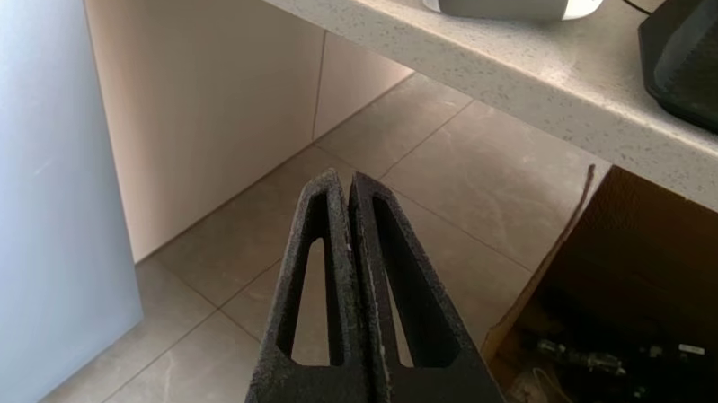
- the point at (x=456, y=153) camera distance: 1736 millimetres
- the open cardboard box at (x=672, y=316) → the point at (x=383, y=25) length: 1005 millimetres
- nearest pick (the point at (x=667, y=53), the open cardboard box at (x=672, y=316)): the point at (x=667, y=53)
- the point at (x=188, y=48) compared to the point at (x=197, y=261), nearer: the point at (x=188, y=48)
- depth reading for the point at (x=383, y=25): 510 millimetres
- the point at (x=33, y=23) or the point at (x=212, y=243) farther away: the point at (x=212, y=243)
